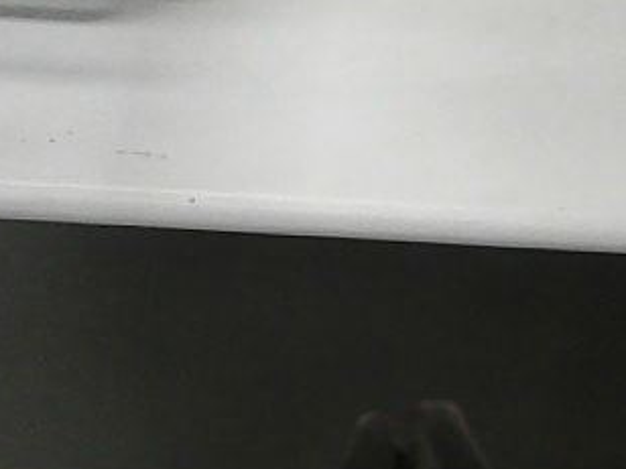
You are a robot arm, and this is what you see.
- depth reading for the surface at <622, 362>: 42.7 in
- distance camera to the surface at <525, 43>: 16.5 in
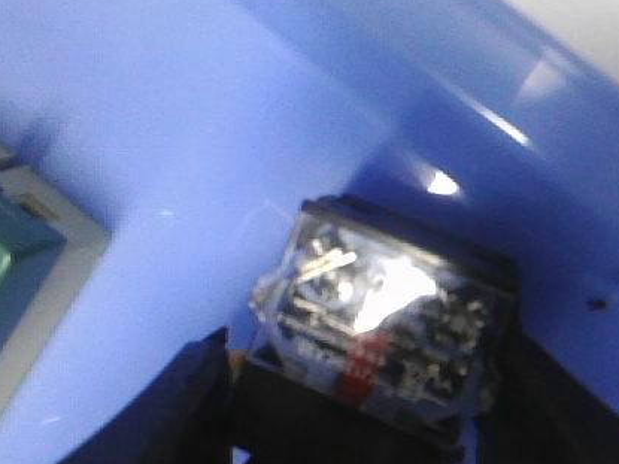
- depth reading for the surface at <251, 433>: 4.3 in
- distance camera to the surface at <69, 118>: 5.8 in
